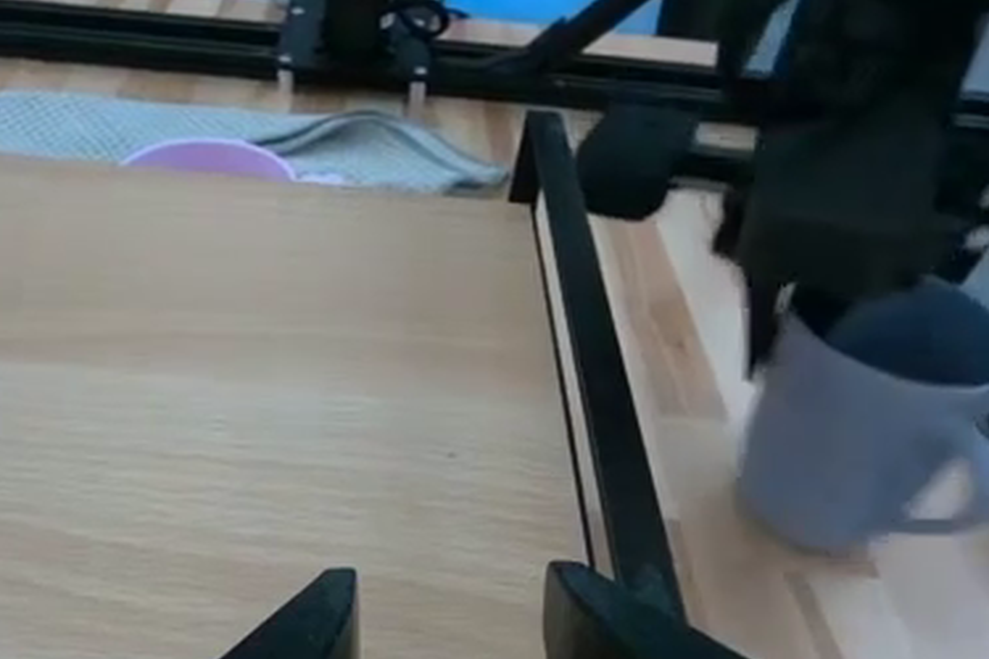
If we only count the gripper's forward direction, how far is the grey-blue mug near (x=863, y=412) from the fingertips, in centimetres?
23.0 centimetres
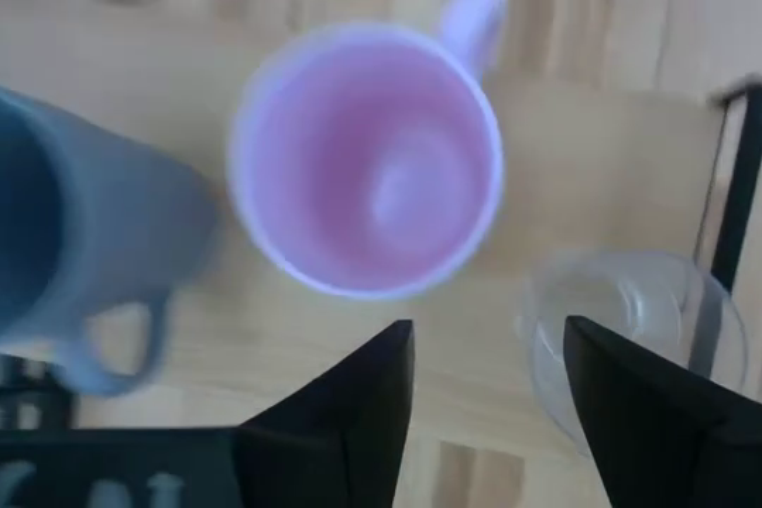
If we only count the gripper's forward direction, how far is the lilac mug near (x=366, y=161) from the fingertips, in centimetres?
12.8 centimetres
